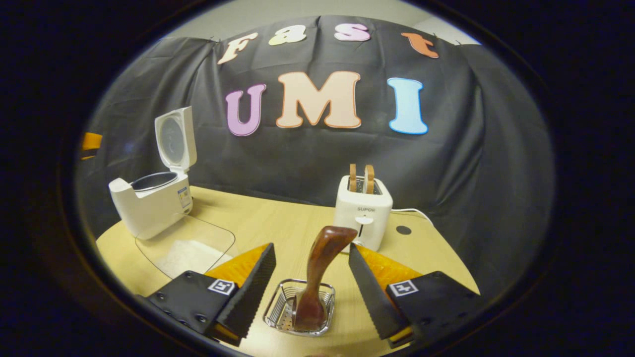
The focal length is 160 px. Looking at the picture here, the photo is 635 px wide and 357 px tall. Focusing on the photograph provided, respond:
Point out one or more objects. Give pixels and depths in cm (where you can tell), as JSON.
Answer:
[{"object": "clear tray", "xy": [186, 250]}, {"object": "white toaster", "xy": [362, 213], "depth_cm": 30.2}, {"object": "rice cooker", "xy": [149, 206]}, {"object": "wooden spoon", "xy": [320, 270], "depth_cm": 12.7}, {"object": "wire chopstick holder", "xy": [285, 321]}, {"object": "bench", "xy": [282, 219], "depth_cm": 49.1}]

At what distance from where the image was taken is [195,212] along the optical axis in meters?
0.45

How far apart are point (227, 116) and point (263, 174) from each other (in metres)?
0.41

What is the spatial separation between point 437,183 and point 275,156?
74.1cm

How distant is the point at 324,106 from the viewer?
23.07 inches

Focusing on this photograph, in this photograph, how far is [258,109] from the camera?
0.63 m

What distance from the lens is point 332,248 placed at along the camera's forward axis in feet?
0.40

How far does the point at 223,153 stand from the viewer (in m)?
0.73

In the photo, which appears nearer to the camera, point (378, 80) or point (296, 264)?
point (296, 264)

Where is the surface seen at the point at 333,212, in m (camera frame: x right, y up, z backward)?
(0.053, -0.120, -0.547)

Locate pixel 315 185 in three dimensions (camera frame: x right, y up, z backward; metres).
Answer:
(-0.010, -0.012, -0.700)

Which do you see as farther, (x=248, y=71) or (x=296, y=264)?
(x=248, y=71)

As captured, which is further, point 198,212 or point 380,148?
point 380,148

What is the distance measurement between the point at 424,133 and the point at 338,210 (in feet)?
1.77

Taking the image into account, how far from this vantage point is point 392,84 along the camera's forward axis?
502mm

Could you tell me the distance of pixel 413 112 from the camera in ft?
1.69

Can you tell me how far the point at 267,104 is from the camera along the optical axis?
0.62m

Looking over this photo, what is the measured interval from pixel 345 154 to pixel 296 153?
0.686 ft
